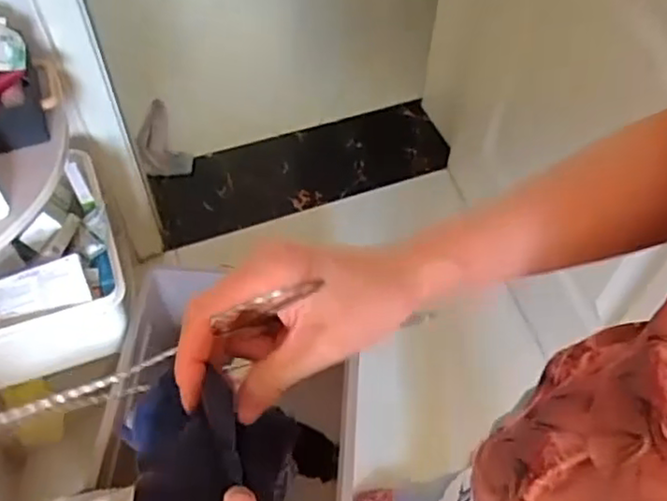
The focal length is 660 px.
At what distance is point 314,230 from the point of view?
1.608m

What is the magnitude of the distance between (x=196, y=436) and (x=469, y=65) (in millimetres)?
1378

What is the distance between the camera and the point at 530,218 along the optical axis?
1.203ft

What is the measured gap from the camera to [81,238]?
3.468 feet

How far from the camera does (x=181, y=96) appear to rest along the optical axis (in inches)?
87.32

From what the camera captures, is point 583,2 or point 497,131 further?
point 497,131

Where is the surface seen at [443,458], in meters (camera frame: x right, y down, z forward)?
(0.209, 0.393, 1.251)

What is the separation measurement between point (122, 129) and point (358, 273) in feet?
3.243

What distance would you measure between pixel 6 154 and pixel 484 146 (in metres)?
1.113

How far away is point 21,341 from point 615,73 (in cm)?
134.3

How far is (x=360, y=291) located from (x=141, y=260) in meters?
1.278

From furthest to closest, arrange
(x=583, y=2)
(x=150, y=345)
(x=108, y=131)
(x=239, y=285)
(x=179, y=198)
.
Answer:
(x=179, y=198)
(x=583, y=2)
(x=108, y=131)
(x=150, y=345)
(x=239, y=285)

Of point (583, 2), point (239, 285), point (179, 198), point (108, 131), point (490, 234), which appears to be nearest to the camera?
point (239, 285)

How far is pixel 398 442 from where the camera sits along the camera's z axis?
123.7cm

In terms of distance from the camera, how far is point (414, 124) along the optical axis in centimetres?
170.3

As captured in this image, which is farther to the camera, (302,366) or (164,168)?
(164,168)

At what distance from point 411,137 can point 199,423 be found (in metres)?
1.480

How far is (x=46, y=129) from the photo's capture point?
96.3cm

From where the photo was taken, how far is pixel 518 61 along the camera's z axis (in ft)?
4.869

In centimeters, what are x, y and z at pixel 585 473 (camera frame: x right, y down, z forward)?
(13.8, 12.2, 36.1)

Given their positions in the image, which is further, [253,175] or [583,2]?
[253,175]

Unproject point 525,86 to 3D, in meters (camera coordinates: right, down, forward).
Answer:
(0.450, -0.384, 1.536)

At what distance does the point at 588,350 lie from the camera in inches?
18.63
